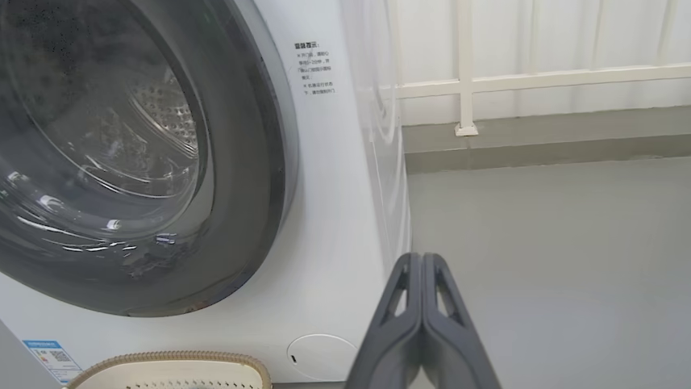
Estimate how far from the lens the surface at column 542, row 265 is.
~75.1 centimeters
Please verify whether the lens is less than 80 centimeters from the surface at column 163, row 296.
yes
Farther one, the surface at column 7, row 277 or the surface at column 644, row 56?
the surface at column 644, row 56
Which one is closer to the lens, the surface at column 261, row 221 or the surface at column 107, row 248, in this image?
the surface at column 261, row 221
Give me the direct distance from the surface at column 7, row 277 to the surface at column 542, row 265.
~84.9 centimeters
Find the distance between the surface at column 514, row 315 and the camera.
~65.8 centimeters
